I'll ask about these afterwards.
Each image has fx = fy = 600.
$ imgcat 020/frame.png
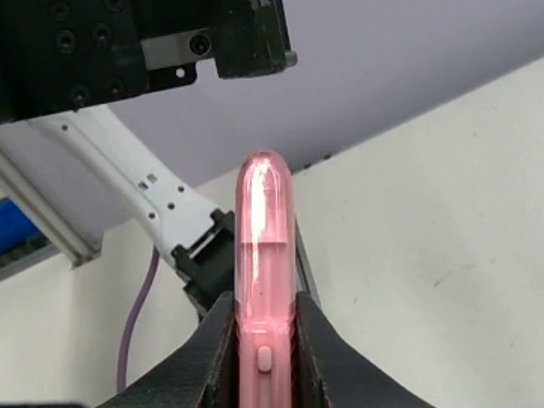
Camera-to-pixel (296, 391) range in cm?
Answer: 11.6 cm
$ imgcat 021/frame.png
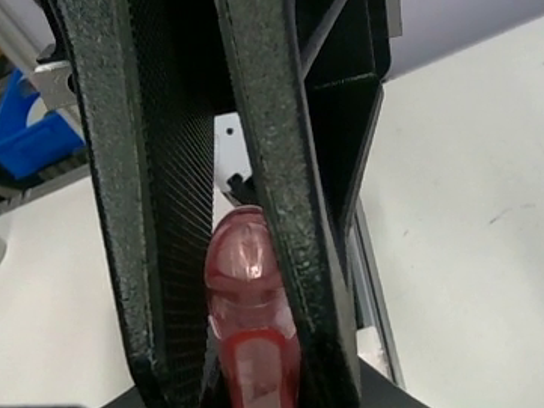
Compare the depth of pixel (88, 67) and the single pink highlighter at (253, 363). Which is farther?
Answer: the single pink highlighter at (253, 363)
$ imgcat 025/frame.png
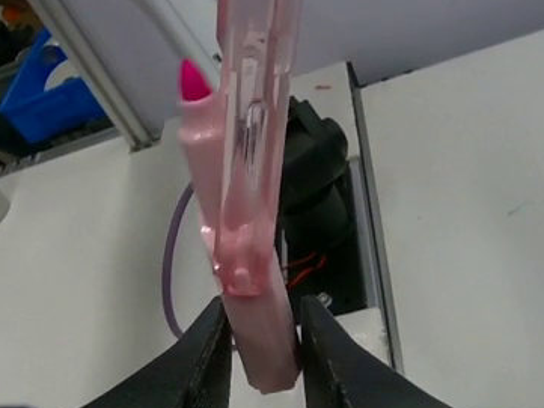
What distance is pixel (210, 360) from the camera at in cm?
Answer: 10.5 cm
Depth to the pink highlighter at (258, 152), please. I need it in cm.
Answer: 9.8 cm
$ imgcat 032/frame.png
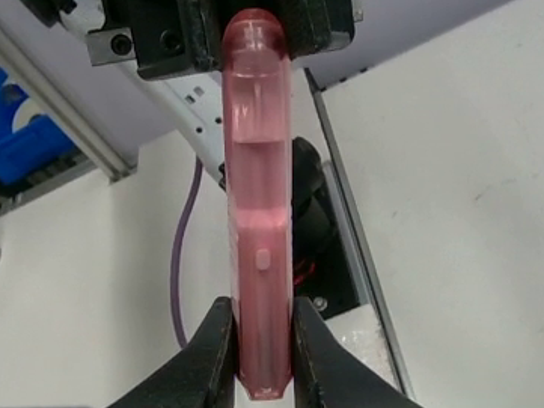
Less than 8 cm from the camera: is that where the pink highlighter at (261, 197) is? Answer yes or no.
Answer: no
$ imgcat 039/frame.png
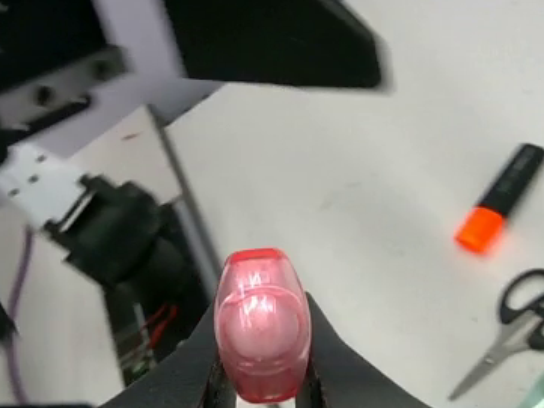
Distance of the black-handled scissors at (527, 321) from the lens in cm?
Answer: 41.5 cm
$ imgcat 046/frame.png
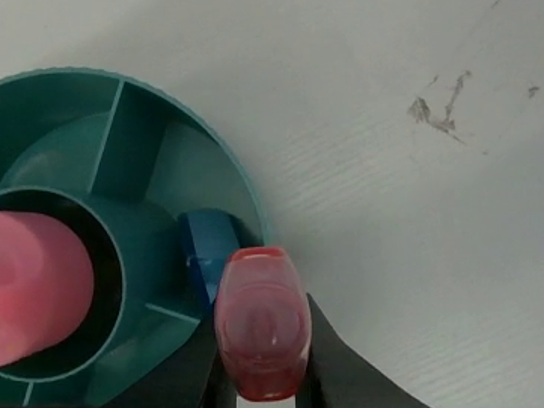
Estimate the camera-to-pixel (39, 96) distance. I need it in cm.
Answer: 23.4 cm
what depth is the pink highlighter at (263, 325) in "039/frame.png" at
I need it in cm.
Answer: 10.6 cm
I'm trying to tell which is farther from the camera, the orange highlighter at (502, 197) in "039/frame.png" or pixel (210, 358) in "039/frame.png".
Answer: the orange highlighter at (502, 197) in "039/frame.png"
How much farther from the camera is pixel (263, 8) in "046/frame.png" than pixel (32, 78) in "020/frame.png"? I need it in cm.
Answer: 14.0 cm
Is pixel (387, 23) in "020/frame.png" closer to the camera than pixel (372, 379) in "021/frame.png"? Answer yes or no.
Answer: no
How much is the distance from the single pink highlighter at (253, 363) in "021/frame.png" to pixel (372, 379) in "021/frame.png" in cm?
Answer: 1.9 cm
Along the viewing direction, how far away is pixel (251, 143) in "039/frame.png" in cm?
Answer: 66.2 cm
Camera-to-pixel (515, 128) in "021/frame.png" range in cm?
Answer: 59.8 cm
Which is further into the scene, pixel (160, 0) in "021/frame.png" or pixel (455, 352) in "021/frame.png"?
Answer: pixel (455, 352) in "021/frame.png"
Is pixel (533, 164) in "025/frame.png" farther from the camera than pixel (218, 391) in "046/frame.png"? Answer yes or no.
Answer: yes
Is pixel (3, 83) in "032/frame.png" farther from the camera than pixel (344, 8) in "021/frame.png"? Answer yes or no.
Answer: yes
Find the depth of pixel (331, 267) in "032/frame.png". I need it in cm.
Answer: 58.1 cm
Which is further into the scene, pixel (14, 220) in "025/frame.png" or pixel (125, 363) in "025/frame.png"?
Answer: pixel (14, 220) in "025/frame.png"
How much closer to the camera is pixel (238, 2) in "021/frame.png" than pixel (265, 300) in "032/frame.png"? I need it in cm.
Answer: 5.3 cm
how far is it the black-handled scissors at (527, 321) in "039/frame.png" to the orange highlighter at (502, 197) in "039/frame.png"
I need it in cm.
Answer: 10.1 cm
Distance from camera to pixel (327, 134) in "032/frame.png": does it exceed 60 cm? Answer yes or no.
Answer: yes
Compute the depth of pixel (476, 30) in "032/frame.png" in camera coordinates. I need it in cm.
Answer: 71.2 cm
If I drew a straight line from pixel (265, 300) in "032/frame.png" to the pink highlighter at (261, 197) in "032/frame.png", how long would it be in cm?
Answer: 2.2 cm
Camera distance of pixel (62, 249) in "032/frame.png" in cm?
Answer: 81.2 cm
